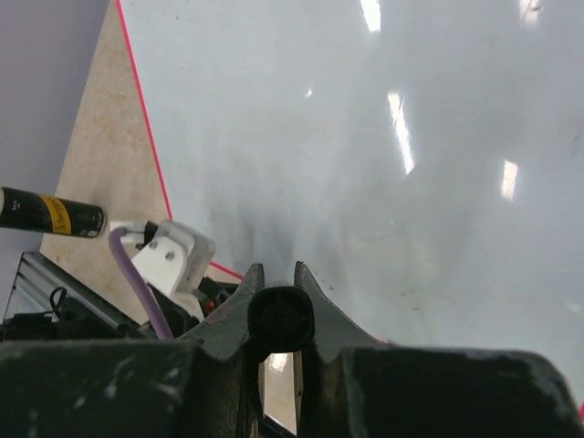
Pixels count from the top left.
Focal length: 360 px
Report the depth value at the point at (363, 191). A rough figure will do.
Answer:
14 inches.
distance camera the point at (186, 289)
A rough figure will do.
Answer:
10 inches.
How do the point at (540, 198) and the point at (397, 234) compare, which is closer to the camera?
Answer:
The point at (540, 198).
